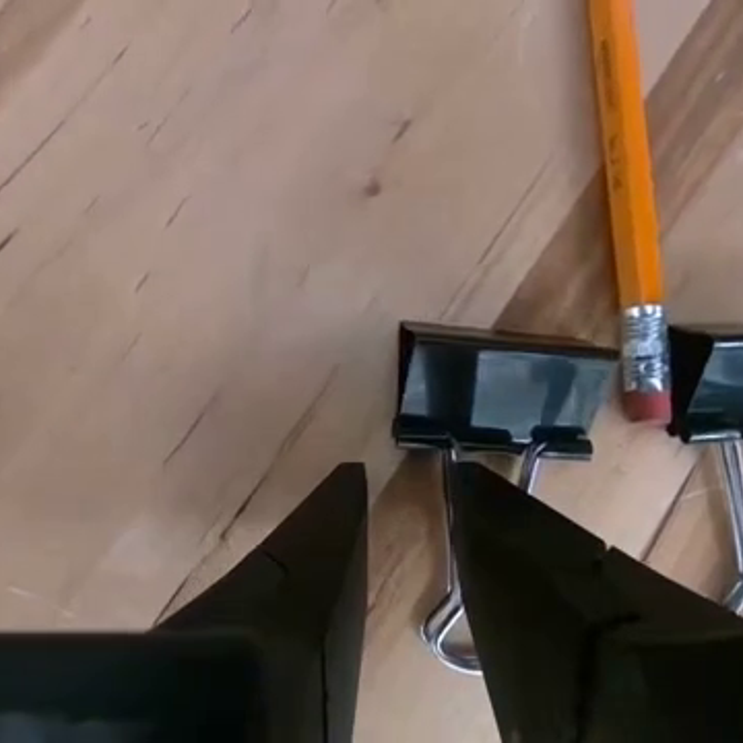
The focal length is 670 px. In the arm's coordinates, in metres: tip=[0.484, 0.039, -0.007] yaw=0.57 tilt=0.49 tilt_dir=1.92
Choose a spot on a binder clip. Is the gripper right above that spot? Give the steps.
Binder clip: pixel (502, 389)
Spot straight below the gripper: (419, 486)
Offset right in the image ≈ 0.011 m
Offset up in the image ≈ 0.015 m
Image right, in the arm's axes = (cos(yaw), sin(yaw)) = (cos(0.57), sin(0.57)) = (0.842, 0.540)
Image up, in the arm's axes = (-sin(yaw), cos(yaw)) = (-0.540, 0.842)
Move = offset right · image right + offset up · image up = 0.011 · (0.842, 0.540) + 0.015 · (-0.540, 0.842) = (0.001, 0.019) m
Goal = tip + move = (0.484, 0.039) + (0.001, 0.019) = (0.485, 0.058) m
Length of the move = √(0.001² + 0.019²) = 0.019 m
Lined up (within 0.02 m)? 0.019 < 0.02, so yes
